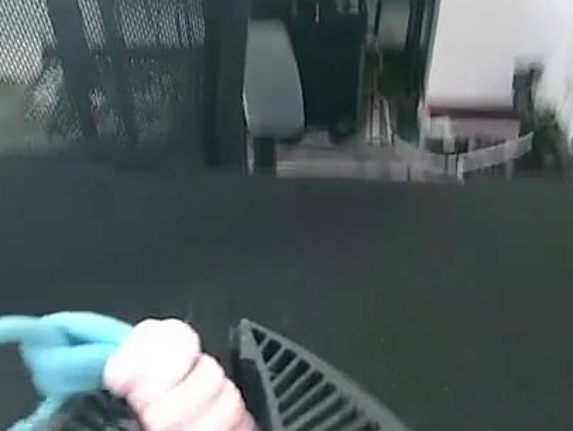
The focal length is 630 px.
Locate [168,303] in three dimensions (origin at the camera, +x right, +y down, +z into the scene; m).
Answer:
(-0.068, 0.051, 0.366)

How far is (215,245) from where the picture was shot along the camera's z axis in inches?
15.80

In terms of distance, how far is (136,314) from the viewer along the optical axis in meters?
0.36

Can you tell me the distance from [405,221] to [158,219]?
0.533 ft

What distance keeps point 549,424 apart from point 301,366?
0.22 meters

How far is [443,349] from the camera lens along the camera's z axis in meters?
0.33

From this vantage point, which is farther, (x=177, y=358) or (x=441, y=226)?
(x=441, y=226)

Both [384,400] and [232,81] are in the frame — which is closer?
[384,400]

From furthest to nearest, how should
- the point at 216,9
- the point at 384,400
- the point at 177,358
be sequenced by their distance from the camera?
1. the point at 216,9
2. the point at 384,400
3. the point at 177,358

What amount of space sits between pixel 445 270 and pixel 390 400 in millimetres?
96

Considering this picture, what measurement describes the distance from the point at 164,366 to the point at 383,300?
25.8cm

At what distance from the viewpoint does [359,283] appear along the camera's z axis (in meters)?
0.37

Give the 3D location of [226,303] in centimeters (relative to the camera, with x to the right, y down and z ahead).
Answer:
(-3.4, 5.0, 36.2)

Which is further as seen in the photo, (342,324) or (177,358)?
(342,324)

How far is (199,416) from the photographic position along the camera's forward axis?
4.26 inches

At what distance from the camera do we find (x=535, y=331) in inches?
13.00

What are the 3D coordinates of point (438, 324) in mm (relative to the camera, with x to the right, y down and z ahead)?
(81, 58, 338)

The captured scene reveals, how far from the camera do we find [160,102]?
46.8 cm

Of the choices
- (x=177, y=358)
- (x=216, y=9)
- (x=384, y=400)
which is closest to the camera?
(x=177, y=358)

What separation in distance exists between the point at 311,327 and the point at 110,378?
24.3cm

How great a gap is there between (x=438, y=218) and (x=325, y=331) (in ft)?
0.38

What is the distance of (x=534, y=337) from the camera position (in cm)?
32.8

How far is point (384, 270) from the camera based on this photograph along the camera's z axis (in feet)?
1.22
